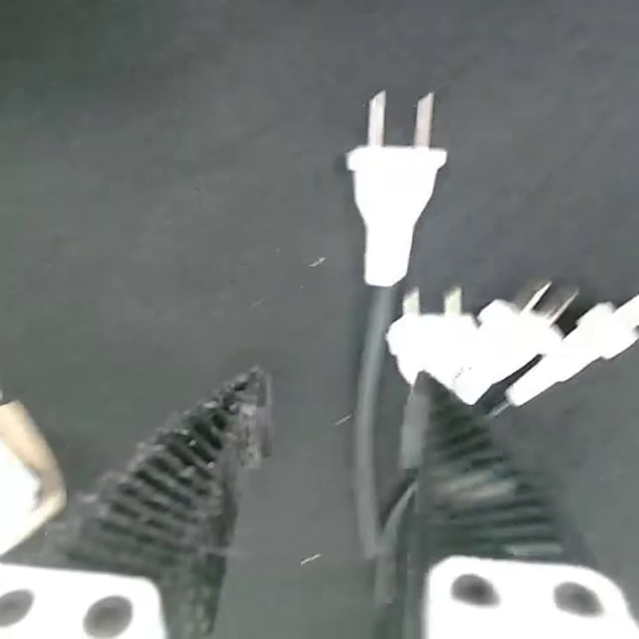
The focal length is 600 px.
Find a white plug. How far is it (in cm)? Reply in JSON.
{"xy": [394, 176], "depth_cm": 17.2}
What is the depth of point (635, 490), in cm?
23.6
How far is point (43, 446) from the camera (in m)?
0.227
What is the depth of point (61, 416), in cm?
22.0
